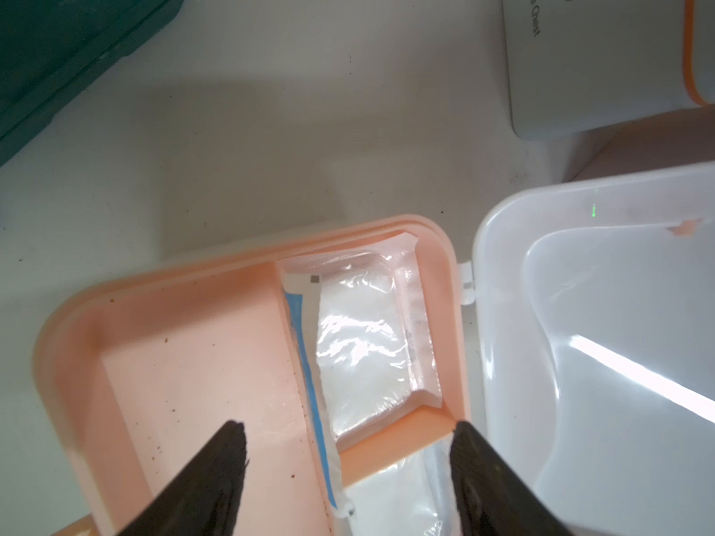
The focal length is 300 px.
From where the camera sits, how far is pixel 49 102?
0.157 meters

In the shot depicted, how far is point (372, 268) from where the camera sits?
0.145 metres

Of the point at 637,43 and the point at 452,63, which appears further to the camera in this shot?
the point at 452,63

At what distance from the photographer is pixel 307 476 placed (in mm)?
155

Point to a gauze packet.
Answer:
(362,352)

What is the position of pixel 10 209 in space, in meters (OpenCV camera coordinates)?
(-0.208, -0.033, 0.173)

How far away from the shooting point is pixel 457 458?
91mm

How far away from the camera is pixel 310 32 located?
0.216 metres

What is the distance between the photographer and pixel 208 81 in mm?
199

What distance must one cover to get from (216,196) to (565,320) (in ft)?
0.744

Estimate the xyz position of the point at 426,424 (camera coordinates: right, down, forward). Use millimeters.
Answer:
(36, 79, 161)

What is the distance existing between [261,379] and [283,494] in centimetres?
6.1

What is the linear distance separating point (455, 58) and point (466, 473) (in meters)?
0.288

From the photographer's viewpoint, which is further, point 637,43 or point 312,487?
point 637,43

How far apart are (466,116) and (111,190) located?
0.282m

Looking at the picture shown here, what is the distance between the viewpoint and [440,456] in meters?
0.168

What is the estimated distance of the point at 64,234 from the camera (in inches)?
7.21

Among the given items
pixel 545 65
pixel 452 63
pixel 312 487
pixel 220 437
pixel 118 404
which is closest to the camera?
pixel 220 437
